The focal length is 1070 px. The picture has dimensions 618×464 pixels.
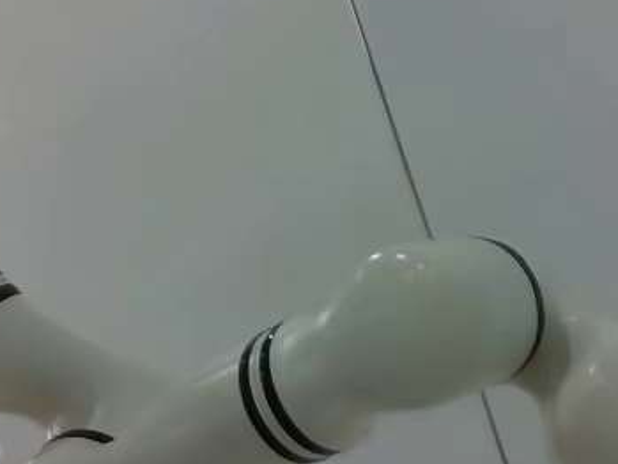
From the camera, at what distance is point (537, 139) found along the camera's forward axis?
0.97m

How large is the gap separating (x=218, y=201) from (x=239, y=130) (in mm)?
70

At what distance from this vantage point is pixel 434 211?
962 mm

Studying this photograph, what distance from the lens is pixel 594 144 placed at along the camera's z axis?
969 mm

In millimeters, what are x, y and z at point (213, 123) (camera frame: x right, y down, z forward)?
(-87, -99, 991)

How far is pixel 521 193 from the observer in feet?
3.16

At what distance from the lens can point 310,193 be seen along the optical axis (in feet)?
3.19

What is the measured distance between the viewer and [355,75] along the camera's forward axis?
1.00 meters

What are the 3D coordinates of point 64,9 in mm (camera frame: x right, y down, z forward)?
(-226, -206, 1024)

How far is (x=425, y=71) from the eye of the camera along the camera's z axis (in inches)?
39.16

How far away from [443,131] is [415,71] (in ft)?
0.21

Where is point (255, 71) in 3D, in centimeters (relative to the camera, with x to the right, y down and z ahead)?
(-4.9, -14.8, 100.2)

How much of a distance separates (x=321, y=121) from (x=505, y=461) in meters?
0.35

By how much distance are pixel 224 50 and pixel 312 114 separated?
0.10 m

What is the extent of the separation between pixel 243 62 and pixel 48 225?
0.23 meters

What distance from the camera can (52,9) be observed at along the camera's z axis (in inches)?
40.33

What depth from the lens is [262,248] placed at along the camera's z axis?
3.147 ft

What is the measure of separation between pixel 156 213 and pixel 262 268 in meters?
0.11
